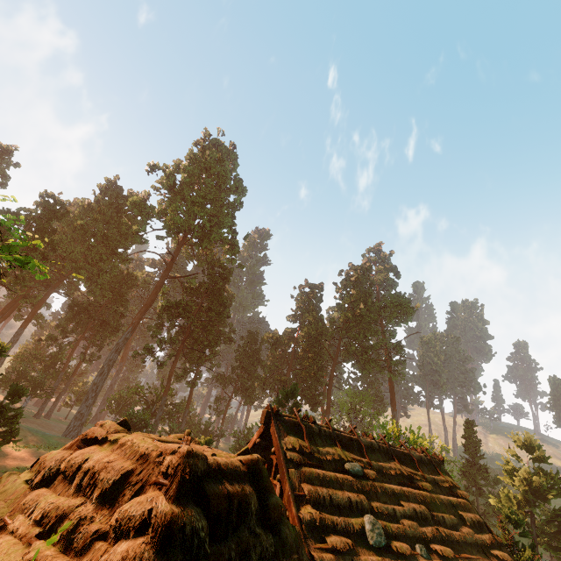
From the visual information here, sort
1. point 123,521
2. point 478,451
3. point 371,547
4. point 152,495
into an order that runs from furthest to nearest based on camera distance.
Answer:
point 478,451 > point 371,547 > point 152,495 > point 123,521

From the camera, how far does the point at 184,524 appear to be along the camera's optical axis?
4637mm

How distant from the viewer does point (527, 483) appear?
96.1ft

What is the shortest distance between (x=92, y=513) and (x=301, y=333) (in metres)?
49.6

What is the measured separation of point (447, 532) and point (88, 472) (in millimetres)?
14283

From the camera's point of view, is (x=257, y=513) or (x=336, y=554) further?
(x=336, y=554)

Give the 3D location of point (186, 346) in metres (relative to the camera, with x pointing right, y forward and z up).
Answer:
(-14.98, 44.59, -10.52)

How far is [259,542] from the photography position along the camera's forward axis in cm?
572

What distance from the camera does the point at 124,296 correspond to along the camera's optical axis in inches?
1868

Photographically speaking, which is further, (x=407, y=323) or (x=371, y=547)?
(x=407, y=323)

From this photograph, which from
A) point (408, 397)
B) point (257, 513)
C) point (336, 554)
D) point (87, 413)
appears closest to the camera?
point (257, 513)

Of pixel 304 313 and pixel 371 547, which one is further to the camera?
pixel 304 313

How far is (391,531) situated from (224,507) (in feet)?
28.3

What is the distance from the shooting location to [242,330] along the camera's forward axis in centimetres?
7700

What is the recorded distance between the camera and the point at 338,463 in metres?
12.1

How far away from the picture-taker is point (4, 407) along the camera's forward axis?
20.5m

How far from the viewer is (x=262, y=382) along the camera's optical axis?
52.4 meters

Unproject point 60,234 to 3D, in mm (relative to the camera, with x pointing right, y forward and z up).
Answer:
(-33550, 42688, 7003)

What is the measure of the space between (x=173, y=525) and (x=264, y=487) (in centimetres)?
338

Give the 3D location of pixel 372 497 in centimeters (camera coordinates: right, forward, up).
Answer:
(376, 1141, -883)

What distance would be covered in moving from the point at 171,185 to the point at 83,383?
118 feet

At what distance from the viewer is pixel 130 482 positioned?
5164 mm

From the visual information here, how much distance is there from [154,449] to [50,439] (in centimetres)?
3439
